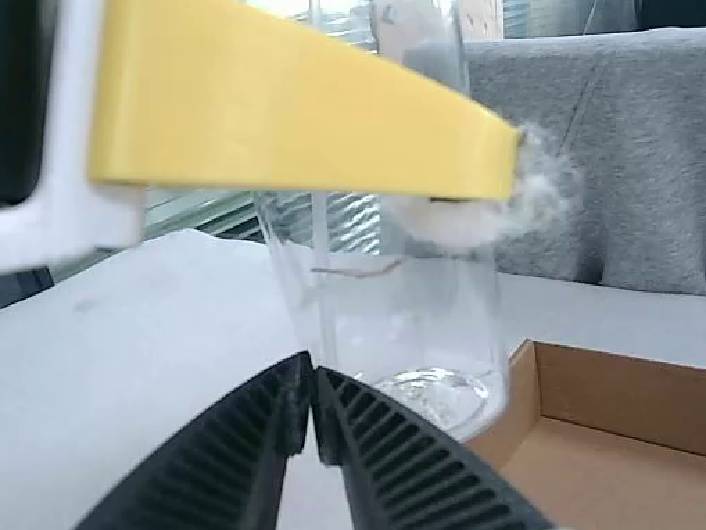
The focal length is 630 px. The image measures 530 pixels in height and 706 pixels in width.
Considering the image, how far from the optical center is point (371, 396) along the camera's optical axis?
0.121m

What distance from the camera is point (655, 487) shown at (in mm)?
322

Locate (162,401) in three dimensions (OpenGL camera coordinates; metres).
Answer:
(-0.136, -0.098, -0.451)

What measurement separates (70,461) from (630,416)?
1.129 ft

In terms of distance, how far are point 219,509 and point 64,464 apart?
0.367 metres

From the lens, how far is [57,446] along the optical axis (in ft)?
1.394

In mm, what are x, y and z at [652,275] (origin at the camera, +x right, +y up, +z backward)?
(229, -8, -483)

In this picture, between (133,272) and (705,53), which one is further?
(133,272)

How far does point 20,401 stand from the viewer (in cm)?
48.7

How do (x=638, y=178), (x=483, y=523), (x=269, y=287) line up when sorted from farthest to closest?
(x=269, y=287)
(x=638, y=178)
(x=483, y=523)

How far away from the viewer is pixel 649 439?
352 millimetres

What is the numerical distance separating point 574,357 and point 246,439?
292 millimetres

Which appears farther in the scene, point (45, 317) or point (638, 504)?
point (45, 317)

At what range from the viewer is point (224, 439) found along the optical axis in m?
0.105

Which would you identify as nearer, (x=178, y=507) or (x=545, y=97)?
(x=178, y=507)

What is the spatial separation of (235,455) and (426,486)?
0.031 m

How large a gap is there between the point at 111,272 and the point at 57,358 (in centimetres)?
18.1

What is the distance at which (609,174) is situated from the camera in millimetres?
452

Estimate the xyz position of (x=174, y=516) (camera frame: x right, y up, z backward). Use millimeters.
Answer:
(-25, -35, -87)

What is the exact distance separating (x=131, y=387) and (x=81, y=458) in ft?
0.253

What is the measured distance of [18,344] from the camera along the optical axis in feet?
1.899

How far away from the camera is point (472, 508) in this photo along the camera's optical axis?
0.091 meters

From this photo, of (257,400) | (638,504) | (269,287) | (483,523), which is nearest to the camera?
(483,523)
